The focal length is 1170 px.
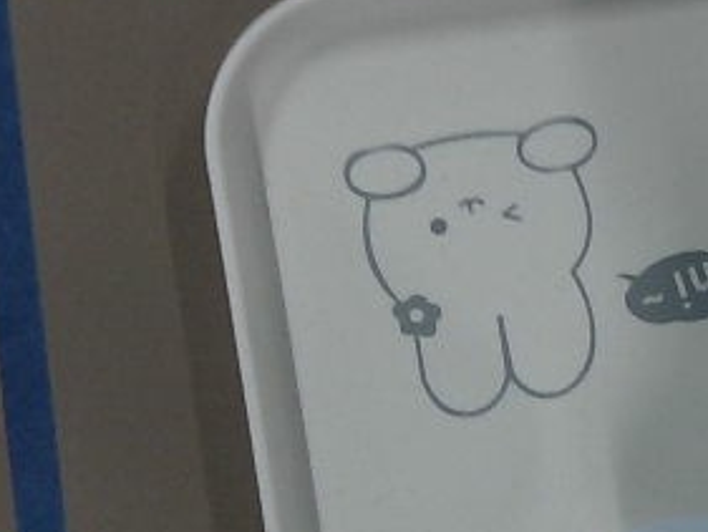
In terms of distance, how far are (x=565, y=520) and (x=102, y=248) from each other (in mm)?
121

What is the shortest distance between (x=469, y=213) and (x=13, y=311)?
0.102m

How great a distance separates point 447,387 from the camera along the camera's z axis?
0.882ft

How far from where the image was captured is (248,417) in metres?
0.265

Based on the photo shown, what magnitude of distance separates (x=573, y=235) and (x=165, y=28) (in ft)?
0.345

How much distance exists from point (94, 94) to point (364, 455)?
0.101 m

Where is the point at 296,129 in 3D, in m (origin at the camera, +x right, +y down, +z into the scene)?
(-0.013, -0.031, 0.268)

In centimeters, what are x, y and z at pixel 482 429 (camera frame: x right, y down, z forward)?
(2.9, 3.7, 26.9)

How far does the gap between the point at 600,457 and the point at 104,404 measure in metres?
0.112

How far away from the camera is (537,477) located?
27.0cm

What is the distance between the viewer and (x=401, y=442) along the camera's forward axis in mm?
268

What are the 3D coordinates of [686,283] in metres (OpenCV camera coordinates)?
(0.079, 0.004, 0.274)

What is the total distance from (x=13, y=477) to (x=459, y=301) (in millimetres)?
103

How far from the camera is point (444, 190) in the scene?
270mm

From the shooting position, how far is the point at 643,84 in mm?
275

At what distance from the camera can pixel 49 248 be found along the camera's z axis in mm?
265

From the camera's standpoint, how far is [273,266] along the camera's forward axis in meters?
0.268

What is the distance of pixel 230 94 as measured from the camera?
26.4cm
